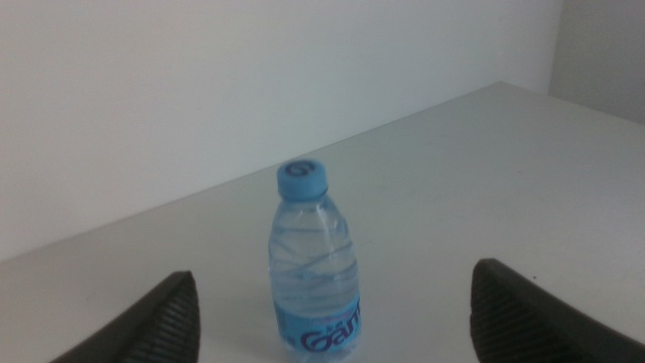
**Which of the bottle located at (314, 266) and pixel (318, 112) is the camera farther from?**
pixel (318, 112)

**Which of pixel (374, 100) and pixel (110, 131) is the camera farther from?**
pixel (374, 100)

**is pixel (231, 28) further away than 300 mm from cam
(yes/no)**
yes

